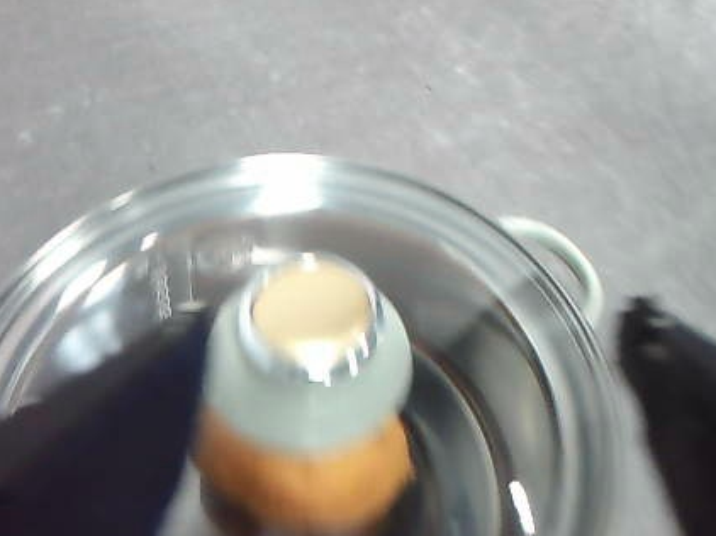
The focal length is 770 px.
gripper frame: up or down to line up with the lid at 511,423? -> down
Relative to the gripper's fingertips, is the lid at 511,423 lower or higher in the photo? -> lower
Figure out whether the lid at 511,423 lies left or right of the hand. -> right
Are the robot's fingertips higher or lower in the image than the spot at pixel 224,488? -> higher
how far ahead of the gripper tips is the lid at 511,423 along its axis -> 0.182 m
